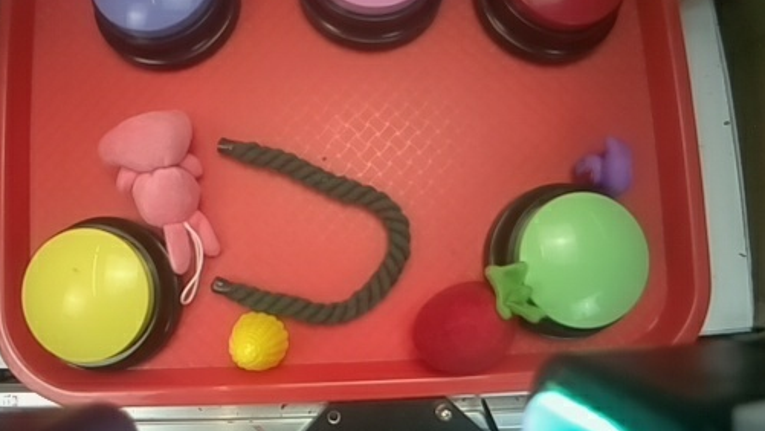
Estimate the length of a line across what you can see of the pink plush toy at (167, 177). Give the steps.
Actual span ~ 8.6 cm
Opposite edges: (133, 118), (213, 256)
Apparent span = sqrt((213 - 133)**2 + (256 - 118)**2) = 160 px
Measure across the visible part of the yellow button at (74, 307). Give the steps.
Actual span ~ 7.0 cm
Opposite edges: (40, 342), (134, 248)
Apparent span = sqrt((134 - 40)**2 + (342 - 248)**2) = 133 px
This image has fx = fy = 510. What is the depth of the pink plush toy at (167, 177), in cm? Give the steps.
Depth = focal length * actual span / apparent span = 510 * 8.6 / 160 = 27.4 cm
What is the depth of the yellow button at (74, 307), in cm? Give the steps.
Depth = focal length * actual span / apparent span = 510 * 7.0 / 133 = 26.8 cm
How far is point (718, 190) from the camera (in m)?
0.31
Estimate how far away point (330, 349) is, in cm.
28.9
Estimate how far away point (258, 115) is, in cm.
30.1
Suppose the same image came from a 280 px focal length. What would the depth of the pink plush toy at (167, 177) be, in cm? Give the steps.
Depth = focal length * actual span / apparent span = 280 * 8.6 / 160 = 15.1 cm
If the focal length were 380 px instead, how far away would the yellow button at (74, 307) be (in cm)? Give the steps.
Depth = focal length * actual span / apparent span = 380 * 7.0 / 133 = 20.0 cm
